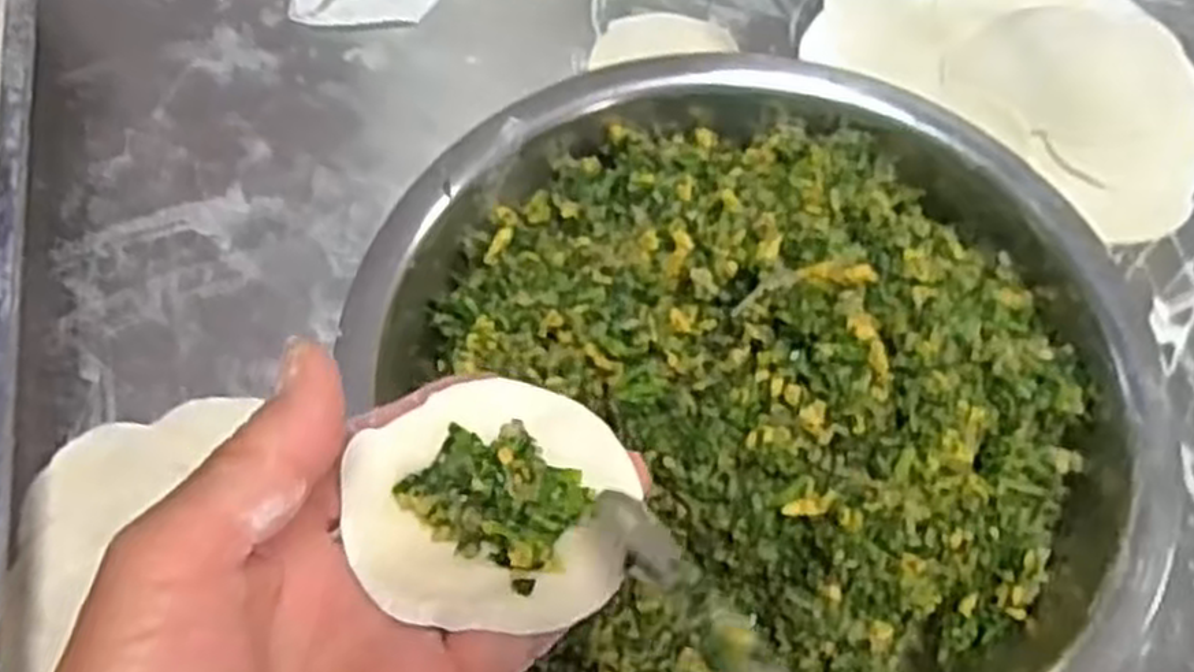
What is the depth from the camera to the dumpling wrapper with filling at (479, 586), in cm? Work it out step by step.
Edges: (339, 493), (645, 493)
Actual size parallel to the image plane: about 7.7 cm
Size in the image = 645 - 339 = 306 px
Focal length: about 1040 px
Depth = focal length * actual size / size in the image = 1040 * 7.7 / 306 = 26.2 cm
